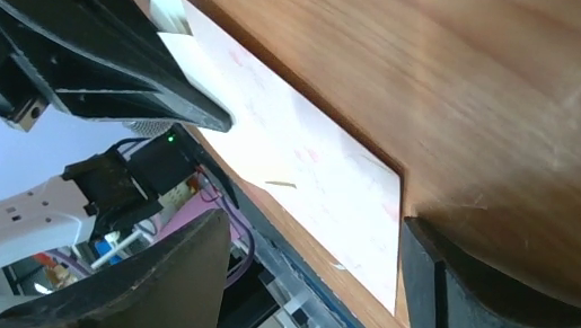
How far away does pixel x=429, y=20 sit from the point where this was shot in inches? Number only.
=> 3.2
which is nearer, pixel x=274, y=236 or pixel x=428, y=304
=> pixel x=428, y=304
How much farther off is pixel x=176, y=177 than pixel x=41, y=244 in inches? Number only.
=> 3.3
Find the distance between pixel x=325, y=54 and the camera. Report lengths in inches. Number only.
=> 4.9
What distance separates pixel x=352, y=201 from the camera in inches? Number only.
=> 7.4
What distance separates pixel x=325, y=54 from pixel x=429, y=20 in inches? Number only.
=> 1.8
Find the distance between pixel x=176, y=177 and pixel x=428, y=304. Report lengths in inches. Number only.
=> 20.1
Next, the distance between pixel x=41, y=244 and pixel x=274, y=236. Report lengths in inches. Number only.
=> 9.0
